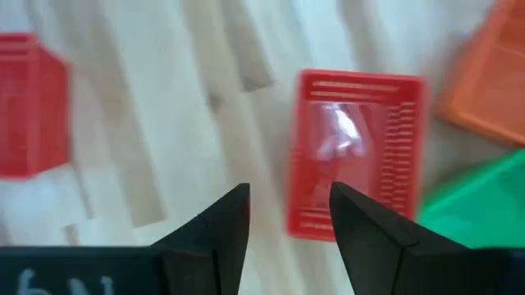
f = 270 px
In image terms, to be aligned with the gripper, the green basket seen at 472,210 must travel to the left.
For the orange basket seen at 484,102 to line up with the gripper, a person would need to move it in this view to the left.
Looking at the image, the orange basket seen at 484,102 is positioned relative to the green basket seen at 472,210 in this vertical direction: up.
